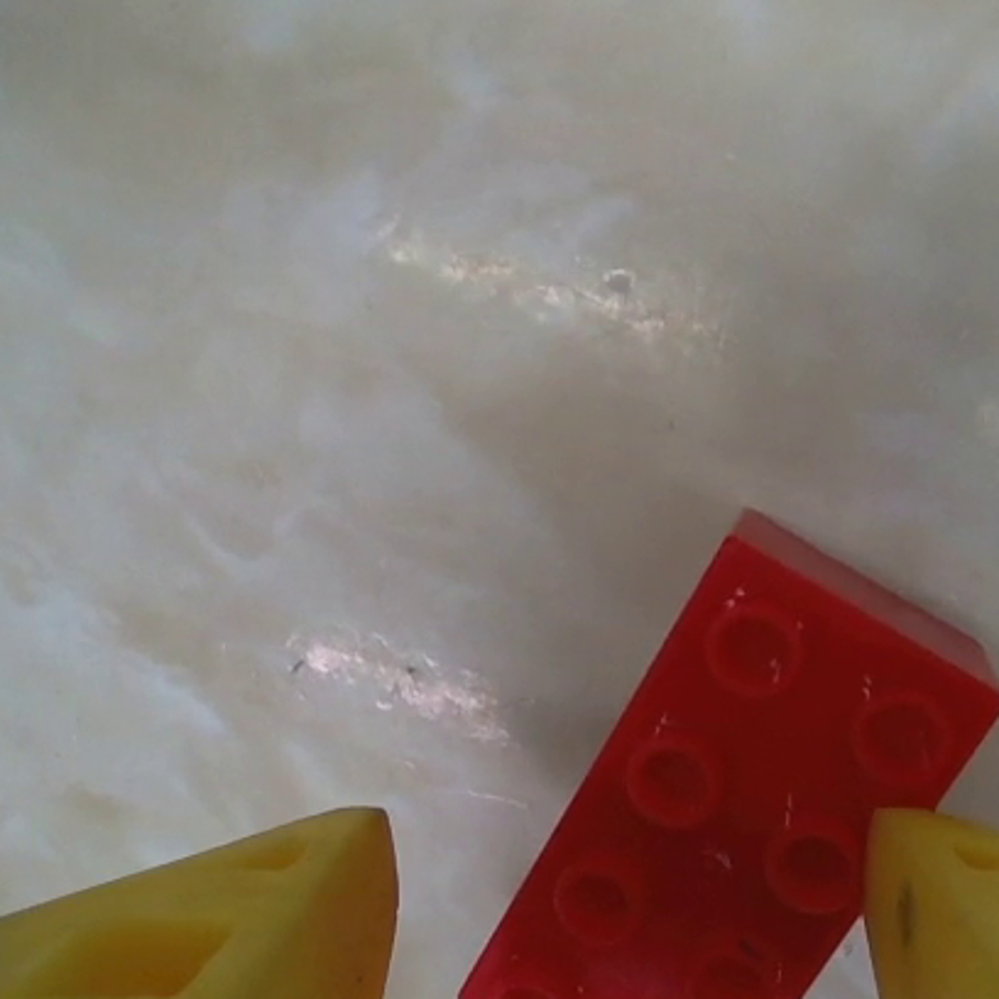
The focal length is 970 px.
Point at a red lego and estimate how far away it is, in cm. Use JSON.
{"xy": [691, 892], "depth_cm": 10.1}
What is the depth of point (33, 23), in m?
0.125
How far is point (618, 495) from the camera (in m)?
0.117
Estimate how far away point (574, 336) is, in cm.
11.6
